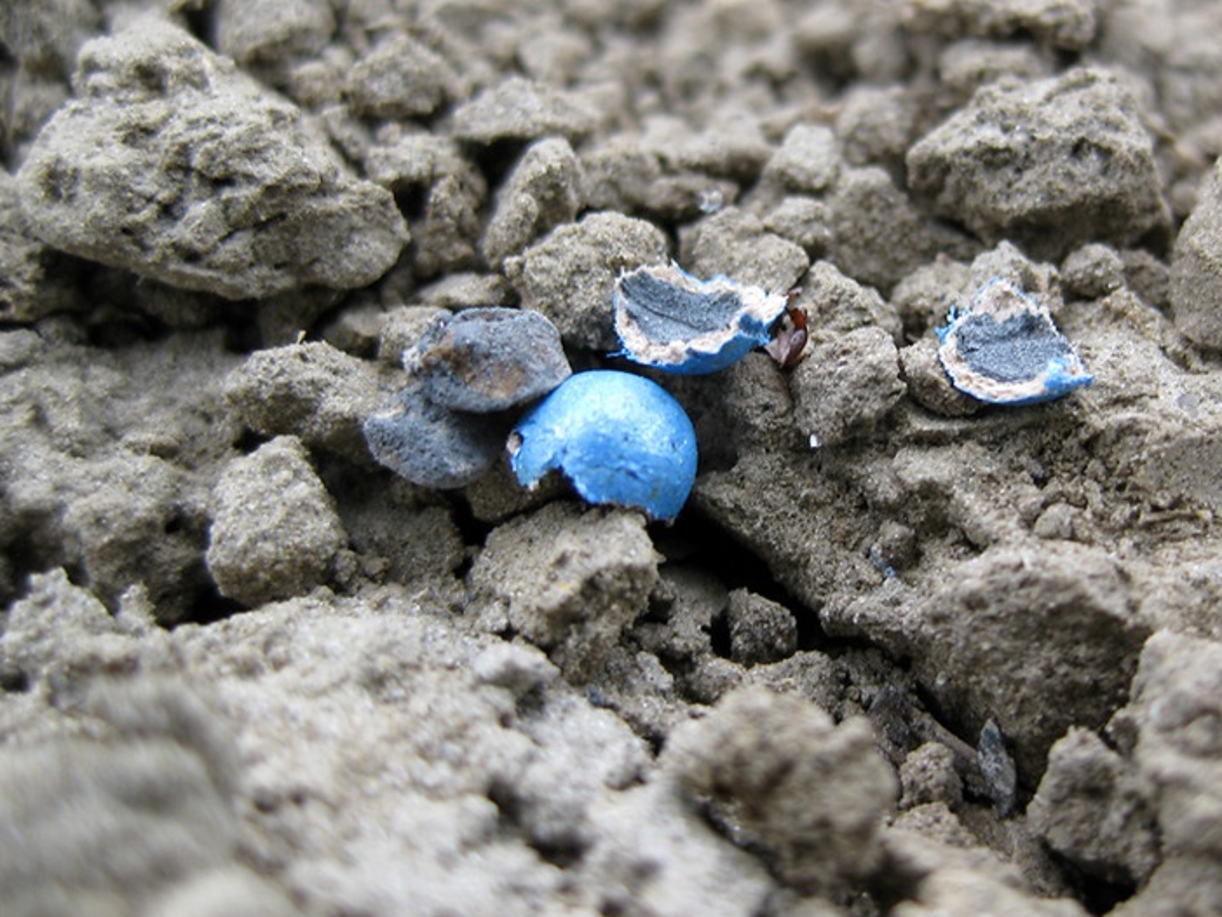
1. The empty seed shell at pixel (691,319) is how far from the camera, in cm? Return JSON.
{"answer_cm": 5.6}
2. I want to know how far the blue seed fragment at pixel (611,443) is from the camera. I need it in cm. Return JSON.
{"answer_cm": 5.2}
3. What's the z-distance of the gray dirt clump at pixel (201,176) from the camera, in cm? Return JSON.
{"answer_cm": 5.6}
4. What is the distance between the blue seed fragment at pixel (611,443) and the gray dirt clump at pixel (201,176), measured point to point, in cm? Return JSON.
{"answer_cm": 1.6}
5. What is the distance between the camera and the spot at (584,726), in cm? Return JSON.
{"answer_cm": 5.0}
6. Checking: how far is the spot at (300,368) from my camera right now, in cm? Return JSON.
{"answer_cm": 5.5}
